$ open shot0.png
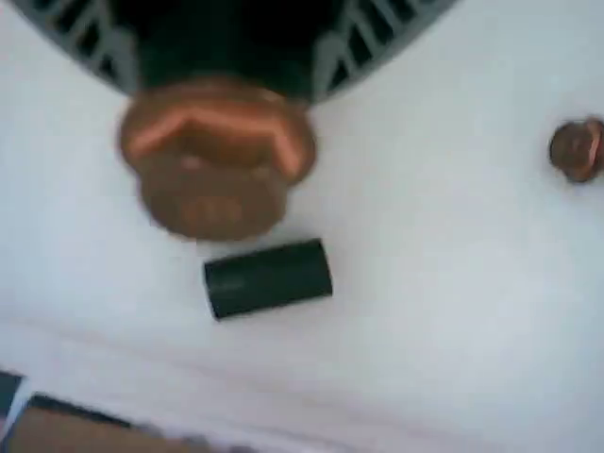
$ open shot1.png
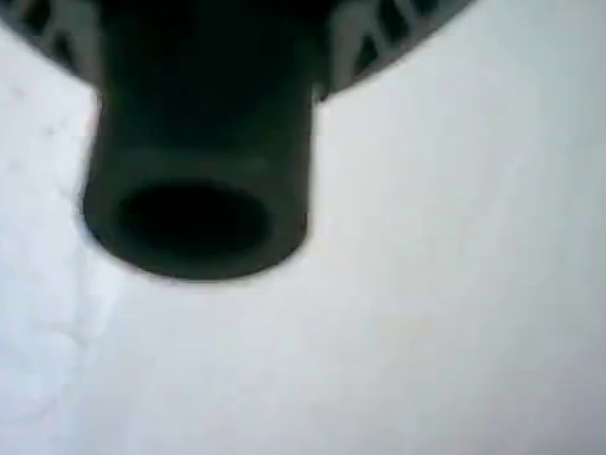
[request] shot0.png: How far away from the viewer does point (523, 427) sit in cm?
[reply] 22.3cm
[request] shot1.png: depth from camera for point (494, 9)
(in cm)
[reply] 24.3cm
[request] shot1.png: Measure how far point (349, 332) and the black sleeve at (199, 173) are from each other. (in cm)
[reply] 21.5cm
